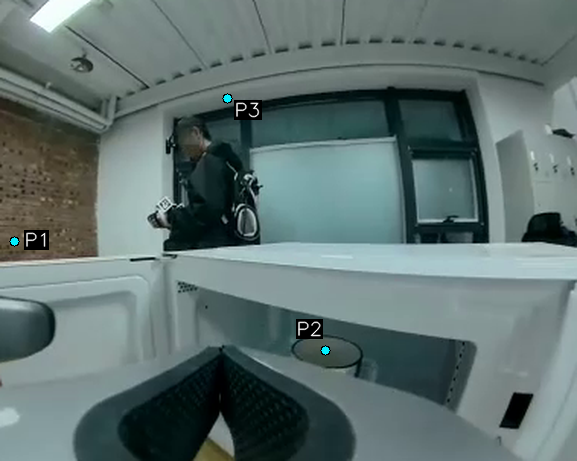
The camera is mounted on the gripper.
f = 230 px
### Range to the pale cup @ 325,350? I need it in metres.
0.26

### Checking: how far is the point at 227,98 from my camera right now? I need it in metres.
2.40

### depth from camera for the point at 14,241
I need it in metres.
1.33

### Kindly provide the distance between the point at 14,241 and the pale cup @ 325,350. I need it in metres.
3.06

